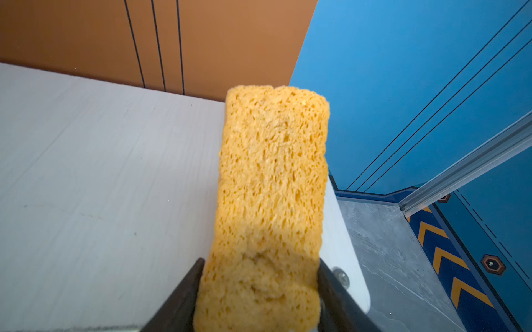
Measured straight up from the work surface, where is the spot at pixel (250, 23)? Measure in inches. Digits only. 1.8
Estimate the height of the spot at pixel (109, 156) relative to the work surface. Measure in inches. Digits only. 0.0
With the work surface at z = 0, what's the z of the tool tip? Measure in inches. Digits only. 1.1
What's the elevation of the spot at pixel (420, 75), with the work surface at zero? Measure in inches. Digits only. 1.3
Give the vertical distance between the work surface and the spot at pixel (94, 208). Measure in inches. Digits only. 0.0
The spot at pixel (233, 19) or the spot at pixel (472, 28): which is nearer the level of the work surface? spot at pixel (233, 19)
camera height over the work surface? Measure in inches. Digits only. 5.1
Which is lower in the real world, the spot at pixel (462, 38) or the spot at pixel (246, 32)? spot at pixel (246, 32)
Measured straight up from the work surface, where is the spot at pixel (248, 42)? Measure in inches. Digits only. 0.8
